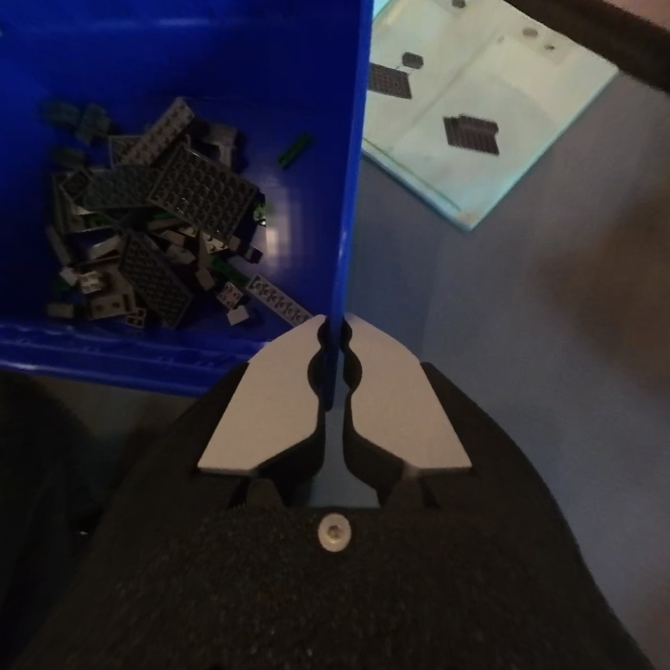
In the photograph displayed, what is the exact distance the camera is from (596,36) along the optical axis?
234 millimetres

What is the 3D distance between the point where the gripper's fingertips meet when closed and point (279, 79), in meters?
0.177

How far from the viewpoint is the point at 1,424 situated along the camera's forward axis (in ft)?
0.785

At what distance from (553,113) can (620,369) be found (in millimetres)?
210

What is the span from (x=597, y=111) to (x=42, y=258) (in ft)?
1.540

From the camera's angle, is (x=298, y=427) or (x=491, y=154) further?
(x=491, y=154)

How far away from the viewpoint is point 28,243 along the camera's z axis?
22.5 centimetres

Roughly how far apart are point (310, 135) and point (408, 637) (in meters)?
0.256

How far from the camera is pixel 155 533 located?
0.053m

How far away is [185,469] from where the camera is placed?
0.063m

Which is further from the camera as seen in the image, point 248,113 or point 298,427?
point 248,113

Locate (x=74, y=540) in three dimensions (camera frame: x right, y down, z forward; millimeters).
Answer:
(-218, 172, 236)

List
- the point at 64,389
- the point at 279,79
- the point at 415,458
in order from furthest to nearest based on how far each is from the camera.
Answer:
the point at 64,389 → the point at 279,79 → the point at 415,458

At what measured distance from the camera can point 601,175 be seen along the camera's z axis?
0.221 m

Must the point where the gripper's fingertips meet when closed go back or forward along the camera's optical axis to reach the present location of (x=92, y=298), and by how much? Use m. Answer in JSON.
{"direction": "forward", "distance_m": 0.087}

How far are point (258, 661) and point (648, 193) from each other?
0.343m

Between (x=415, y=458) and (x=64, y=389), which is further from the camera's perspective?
(x=64, y=389)

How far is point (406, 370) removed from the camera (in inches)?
3.63

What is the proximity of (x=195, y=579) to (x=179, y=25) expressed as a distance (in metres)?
0.264

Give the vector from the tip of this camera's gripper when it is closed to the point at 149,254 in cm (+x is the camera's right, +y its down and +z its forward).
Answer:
(-14.0, -5.2, 6.8)

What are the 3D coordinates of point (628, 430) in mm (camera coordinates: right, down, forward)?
(209, 68, 200)

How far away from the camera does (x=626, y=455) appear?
0.653ft

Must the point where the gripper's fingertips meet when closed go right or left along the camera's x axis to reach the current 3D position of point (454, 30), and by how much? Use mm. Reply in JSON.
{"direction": "right", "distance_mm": 106}

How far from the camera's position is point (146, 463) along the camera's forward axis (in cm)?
6.4

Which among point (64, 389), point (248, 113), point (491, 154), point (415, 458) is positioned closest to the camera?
point (415, 458)

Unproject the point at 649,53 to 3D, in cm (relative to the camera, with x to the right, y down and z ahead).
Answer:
(25.4, -22.7, 22.7)

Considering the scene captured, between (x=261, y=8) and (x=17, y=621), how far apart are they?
417 mm
